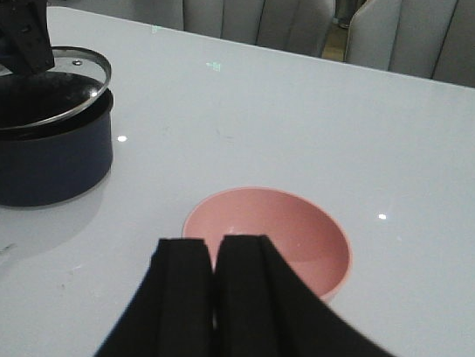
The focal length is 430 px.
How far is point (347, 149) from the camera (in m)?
0.59
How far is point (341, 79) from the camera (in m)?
0.80
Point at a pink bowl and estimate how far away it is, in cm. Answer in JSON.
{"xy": [307, 237], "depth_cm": 39.0}
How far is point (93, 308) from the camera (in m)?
0.35
